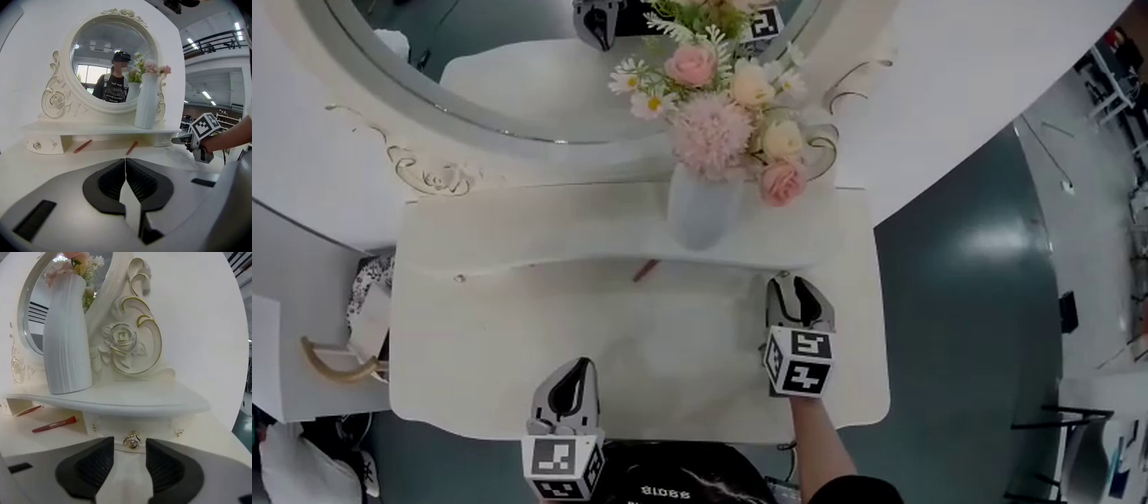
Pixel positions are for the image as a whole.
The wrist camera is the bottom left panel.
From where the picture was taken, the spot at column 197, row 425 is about 17.2 cm away.
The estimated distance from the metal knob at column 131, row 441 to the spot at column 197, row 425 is 16.8 cm.
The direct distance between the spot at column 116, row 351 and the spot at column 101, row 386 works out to 8.2 cm.
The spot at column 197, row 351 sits 20.0 cm from the camera.
